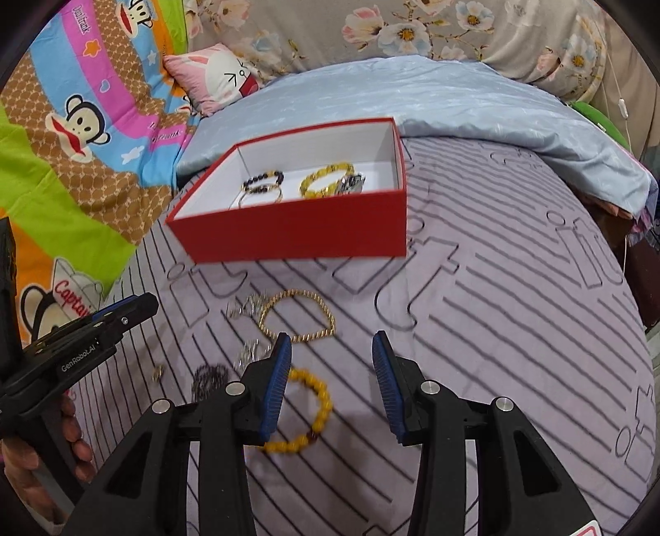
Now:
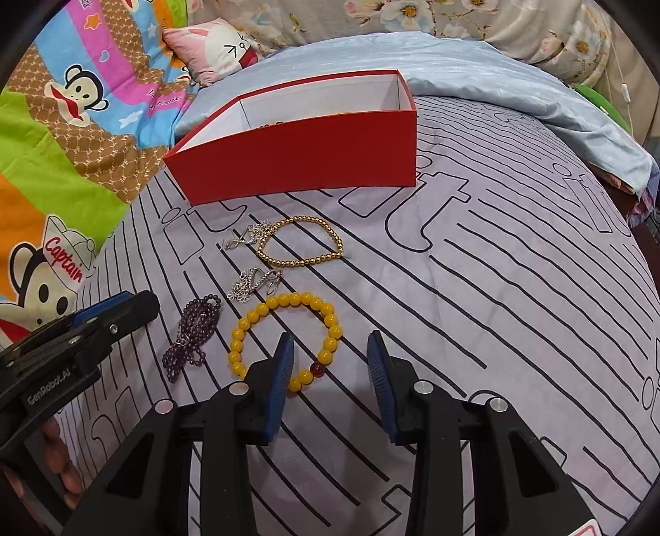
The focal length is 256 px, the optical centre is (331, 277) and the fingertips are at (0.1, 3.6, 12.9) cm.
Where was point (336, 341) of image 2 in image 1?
[328, 413]
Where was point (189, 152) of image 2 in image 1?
[190, 220]
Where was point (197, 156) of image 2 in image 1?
[198, 225]
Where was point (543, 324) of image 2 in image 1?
[516, 394]
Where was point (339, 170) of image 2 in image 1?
[332, 244]
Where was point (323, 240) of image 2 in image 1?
[318, 317]
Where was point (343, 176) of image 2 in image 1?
[337, 247]
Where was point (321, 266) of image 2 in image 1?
[316, 343]
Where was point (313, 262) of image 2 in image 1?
[308, 338]
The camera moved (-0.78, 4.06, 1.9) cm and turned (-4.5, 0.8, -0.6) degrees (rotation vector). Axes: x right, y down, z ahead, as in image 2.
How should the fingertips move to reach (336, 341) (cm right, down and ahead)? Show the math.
Match in image 1: (328, 413)
Lens distortion: too large to triangulate
Depth by eye ≈ 13.3 cm
Right of the camera = (x - centre x) · depth / focal length = (336 - 331) · 13.3 / 256 = 0.3 cm
Down from the camera = (y - centre y) · depth / focal length = (341 - 277) · 13.3 / 256 = 3.3 cm
Offset = (right, down, depth) - fingertips = (0.3, 3.3, 13.3) - (0.1, 3.6, 12.9) = (0.2, -0.3, 0.4) cm
Between the fingers? yes
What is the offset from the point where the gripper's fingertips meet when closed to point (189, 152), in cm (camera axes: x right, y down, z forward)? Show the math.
Match in image 1: (190, 220)
Lens distortion: too large to triangulate
Depth by eye ≈ 18.3 cm
Right of the camera ≈ -12.6 cm
Down from the camera ≈ -11.1 cm
Offset = (right, down, depth) - fingertips = (-12.6, -11.1, 18.3) - (0.1, 3.6, 12.9) = (-12.7, -14.7, 5.4) cm
Between the fingers? no
